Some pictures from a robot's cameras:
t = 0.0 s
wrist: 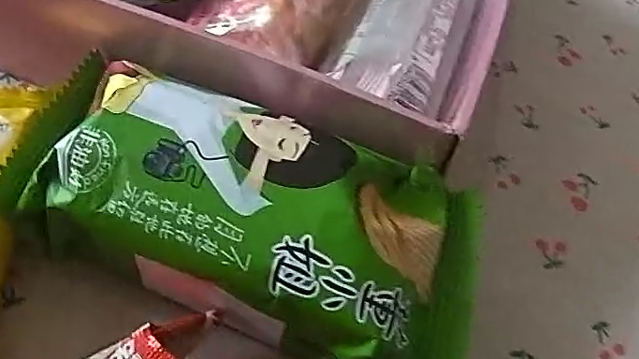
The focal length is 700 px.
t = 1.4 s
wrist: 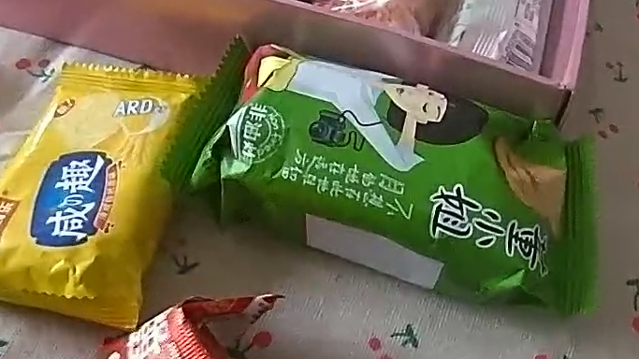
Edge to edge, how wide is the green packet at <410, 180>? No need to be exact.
approximately 2 inches
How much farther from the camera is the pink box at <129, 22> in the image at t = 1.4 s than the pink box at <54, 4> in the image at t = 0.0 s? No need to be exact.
2 inches
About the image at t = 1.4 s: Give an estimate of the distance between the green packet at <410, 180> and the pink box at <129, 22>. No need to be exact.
approximately 5 inches
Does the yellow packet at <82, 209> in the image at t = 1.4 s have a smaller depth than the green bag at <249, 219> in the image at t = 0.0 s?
no
